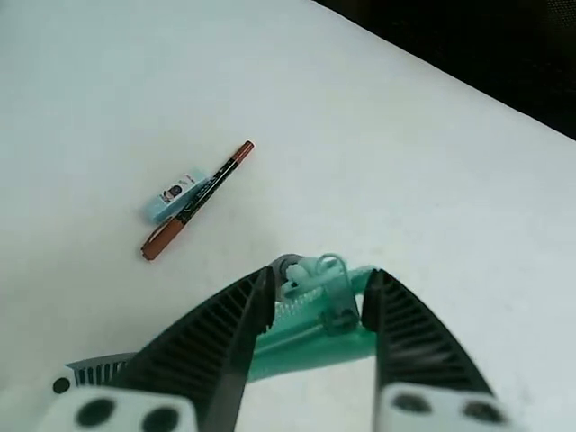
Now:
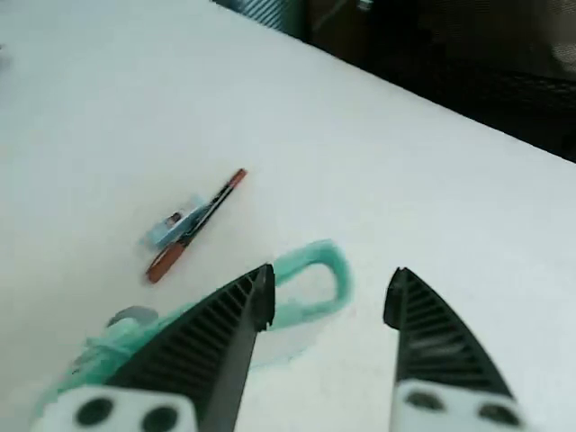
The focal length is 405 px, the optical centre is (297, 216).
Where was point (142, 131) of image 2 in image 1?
[141, 93]
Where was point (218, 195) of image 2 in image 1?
[221, 169]
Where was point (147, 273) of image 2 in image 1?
[142, 249]
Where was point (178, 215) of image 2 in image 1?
[178, 188]
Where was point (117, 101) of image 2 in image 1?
[114, 57]
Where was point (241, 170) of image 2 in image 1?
[248, 143]
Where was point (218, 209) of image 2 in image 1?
[221, 184]
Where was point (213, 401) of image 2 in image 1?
on the gripper
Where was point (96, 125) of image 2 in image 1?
[91, 83]
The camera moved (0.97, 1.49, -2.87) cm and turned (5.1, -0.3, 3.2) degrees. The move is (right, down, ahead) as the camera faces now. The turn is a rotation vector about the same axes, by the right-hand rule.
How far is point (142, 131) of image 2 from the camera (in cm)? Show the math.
Match in image 1: (141, 93)
Lens distortion: small
Corrected for the turn = (141, 93) rotated by (-5.1, 0.3, -3.2) degrees = (141, 140)
Shift in y = 140 − 131 = 9 px, too small to triangulate
Depth ≈ 46.0 cm
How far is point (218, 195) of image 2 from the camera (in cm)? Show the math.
Match in image 1: (221, 169)
Lens distortion: small
Corrected for the turn = (221, 169) rotated by (-5.1, 0.3, -3.2) degrees = (222, 209)
Shift in y = 209 − 195 = 14 px
Pixels from centre = 209 − 216 = -7 px
Depth = (focal length × move down − pixels from centre × move ahead) / shift = (405 × 1.49 − (-7) × (-2.87)) / 14 = (603.45 − 20.09) / 14 = 583.36 / 14 = 41.7 cm
